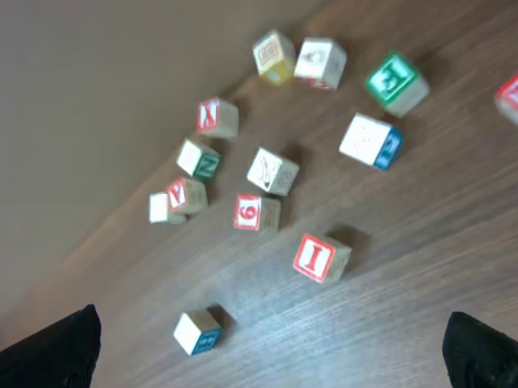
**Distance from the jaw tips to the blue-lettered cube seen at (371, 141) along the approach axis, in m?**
0.188 metres

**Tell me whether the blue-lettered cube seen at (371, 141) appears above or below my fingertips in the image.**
above

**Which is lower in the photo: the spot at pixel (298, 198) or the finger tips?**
the finger tips

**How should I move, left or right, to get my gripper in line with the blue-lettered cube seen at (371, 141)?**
right

